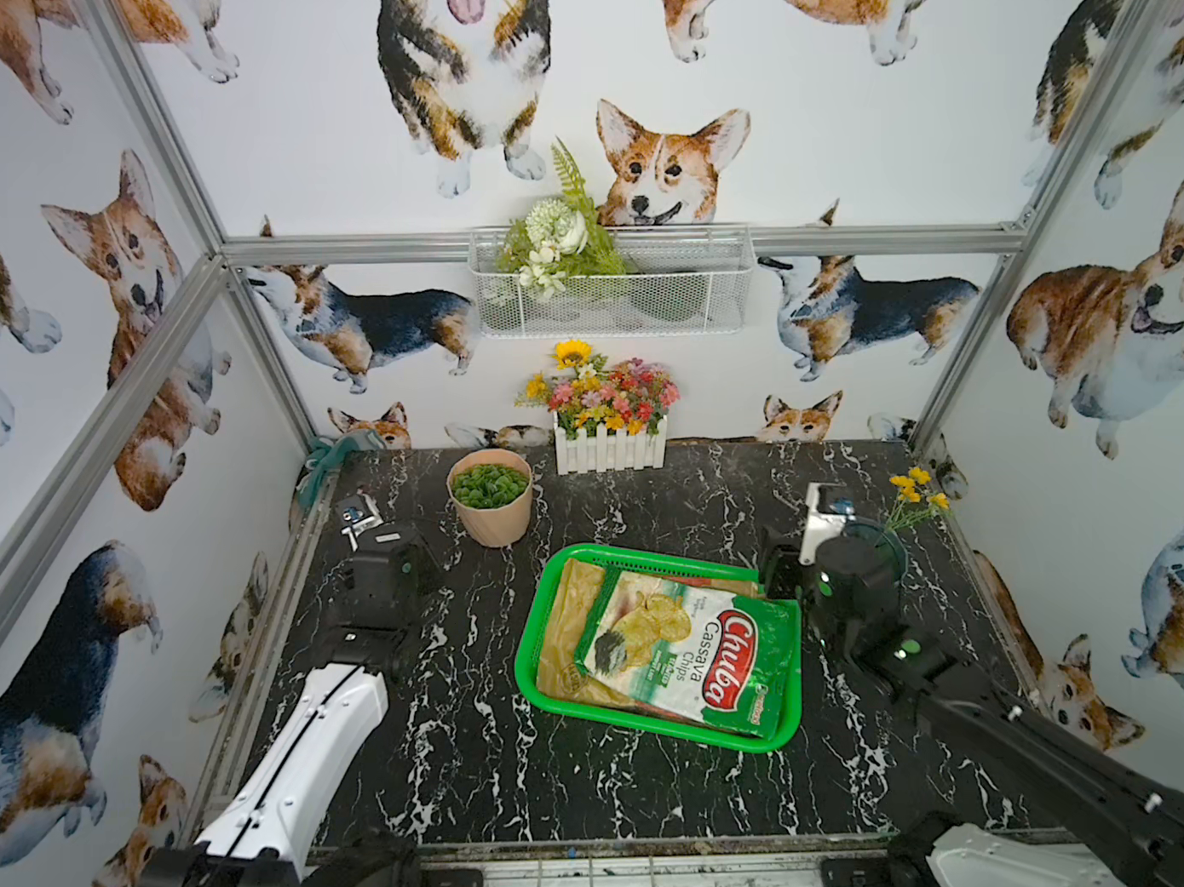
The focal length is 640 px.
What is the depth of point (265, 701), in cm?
92.4
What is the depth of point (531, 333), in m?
0.922
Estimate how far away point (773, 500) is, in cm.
116.2
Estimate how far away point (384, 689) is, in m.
0.578
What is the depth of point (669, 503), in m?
1.161
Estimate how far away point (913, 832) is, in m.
0.687
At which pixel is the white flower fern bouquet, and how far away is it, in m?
(559, 241), 0.799 m
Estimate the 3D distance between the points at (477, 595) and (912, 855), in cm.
67.6
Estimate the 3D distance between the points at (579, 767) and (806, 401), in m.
0.782
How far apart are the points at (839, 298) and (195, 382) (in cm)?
98.9
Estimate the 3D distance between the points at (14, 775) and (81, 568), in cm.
20.2
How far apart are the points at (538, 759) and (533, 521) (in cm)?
40.9
